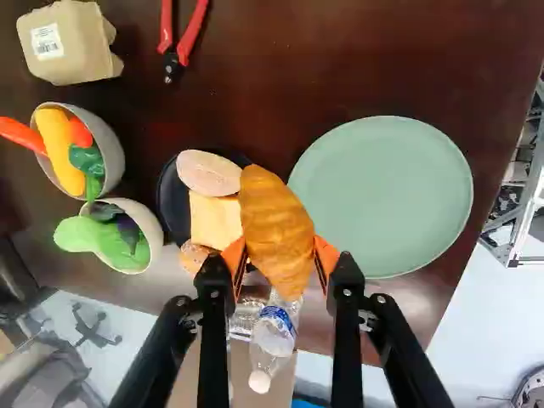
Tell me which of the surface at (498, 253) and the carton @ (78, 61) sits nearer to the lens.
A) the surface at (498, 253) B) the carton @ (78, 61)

B

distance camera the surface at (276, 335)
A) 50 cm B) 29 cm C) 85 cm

B

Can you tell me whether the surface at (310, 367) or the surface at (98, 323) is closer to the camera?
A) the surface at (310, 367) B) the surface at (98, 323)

A

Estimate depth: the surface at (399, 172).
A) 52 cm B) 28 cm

B

